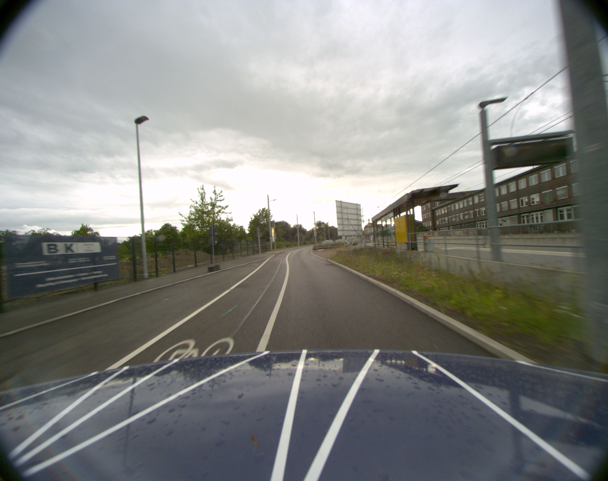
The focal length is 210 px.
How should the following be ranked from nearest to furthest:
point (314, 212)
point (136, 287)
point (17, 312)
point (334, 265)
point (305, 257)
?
point (17, 312), point (136, 287), point (334, 265), point (305, 257), point (314, 212)

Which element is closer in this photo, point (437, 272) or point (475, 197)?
point (437, 272)

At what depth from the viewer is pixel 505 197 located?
5013cm

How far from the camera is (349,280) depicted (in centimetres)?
877

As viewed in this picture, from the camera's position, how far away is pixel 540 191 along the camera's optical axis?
41042 millimetres

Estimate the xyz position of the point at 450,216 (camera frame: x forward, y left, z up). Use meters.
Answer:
(76.57, -52.27, 9.57)

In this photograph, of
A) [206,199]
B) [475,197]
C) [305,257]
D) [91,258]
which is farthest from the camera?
[475,197]

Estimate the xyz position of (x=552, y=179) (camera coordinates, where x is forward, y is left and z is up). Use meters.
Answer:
(38.84, -45.09, 11.51)

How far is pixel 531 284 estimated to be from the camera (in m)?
3.78

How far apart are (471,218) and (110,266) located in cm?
8066

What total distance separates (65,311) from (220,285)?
4.28 m

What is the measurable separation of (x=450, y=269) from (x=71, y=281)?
12795 mm

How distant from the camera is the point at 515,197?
47.1 meters

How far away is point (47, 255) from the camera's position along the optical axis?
662cm

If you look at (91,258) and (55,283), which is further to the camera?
(91,258)

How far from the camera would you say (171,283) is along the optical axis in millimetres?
9791

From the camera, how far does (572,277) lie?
3.97m

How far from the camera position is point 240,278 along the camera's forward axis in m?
10.4

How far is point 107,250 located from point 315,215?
29.0 metres

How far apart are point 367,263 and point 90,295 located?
38.0 ft

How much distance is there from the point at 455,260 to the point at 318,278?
16.9 ft

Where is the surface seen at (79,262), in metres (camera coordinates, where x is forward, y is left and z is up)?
(7.53, 7.94, -0.70)

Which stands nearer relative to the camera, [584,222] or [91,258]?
[584,222]
